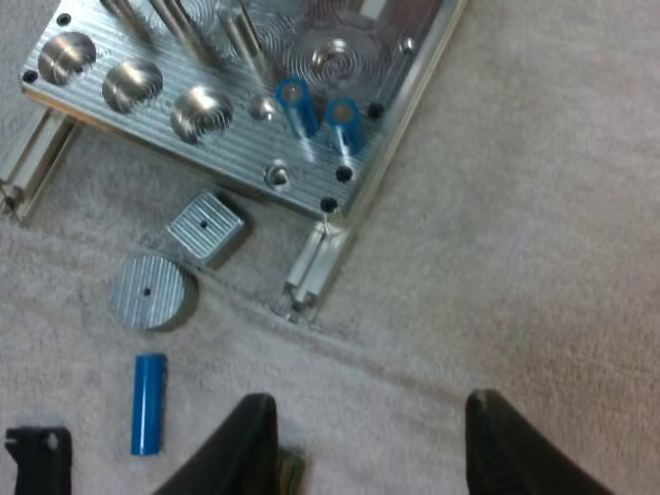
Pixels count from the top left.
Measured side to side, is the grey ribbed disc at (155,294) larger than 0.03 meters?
yes
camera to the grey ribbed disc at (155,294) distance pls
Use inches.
16.0 inches
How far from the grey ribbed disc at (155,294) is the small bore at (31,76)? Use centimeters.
16.6 centimeters
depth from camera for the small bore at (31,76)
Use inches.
16.4 inches
